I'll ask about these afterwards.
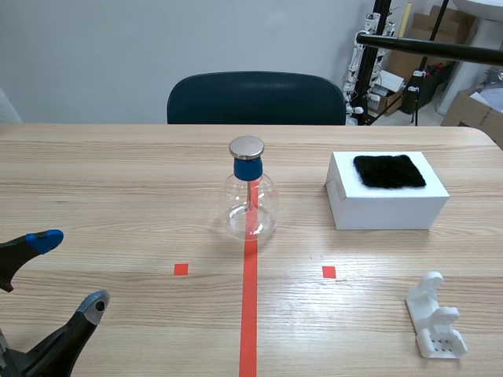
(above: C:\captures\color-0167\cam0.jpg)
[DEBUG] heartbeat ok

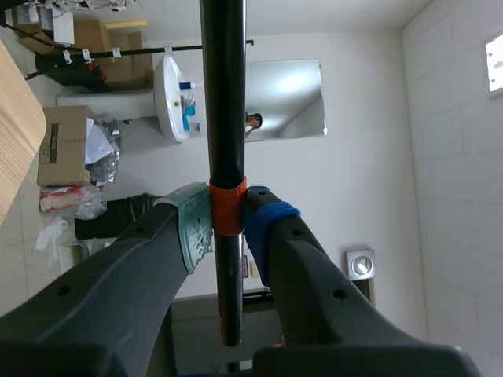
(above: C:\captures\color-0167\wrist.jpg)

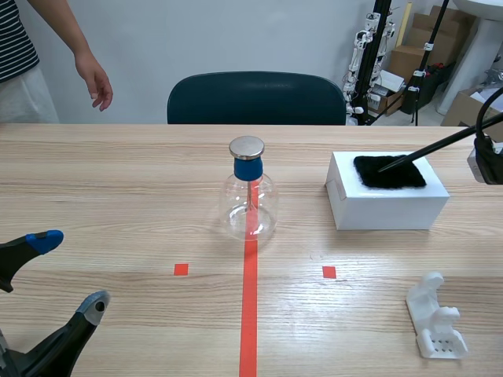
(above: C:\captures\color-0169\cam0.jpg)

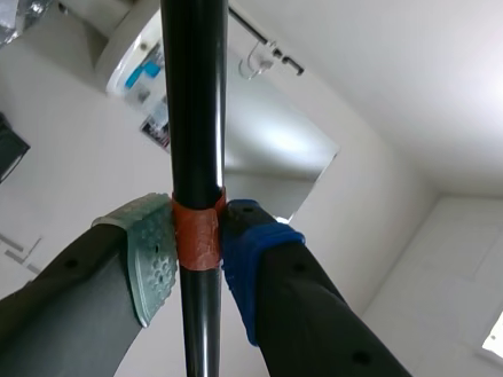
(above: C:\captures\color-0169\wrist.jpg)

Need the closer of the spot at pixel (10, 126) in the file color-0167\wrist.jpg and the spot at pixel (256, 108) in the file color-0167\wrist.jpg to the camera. the spot at pixel (10, 126) in the file color-0167\wrist.jpg
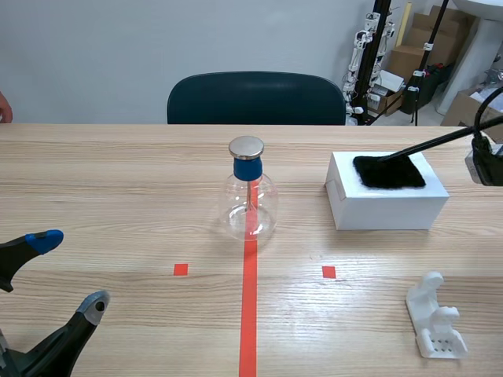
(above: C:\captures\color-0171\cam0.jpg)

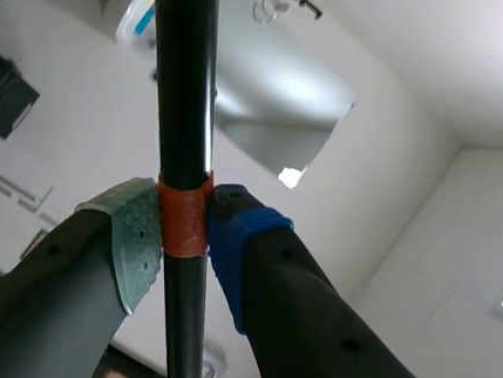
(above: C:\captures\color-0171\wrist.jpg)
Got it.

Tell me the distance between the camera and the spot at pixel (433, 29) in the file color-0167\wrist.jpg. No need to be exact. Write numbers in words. two hundred nine centimetres
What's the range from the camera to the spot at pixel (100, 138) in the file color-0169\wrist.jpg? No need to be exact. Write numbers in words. two hundred seven centimetres
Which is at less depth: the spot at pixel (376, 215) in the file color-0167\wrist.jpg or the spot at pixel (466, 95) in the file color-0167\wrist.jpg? the spot at pixel (466, 95) in the file color-0167\wrist.jpg
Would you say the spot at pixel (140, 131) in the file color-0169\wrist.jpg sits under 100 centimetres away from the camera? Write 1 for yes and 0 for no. 0
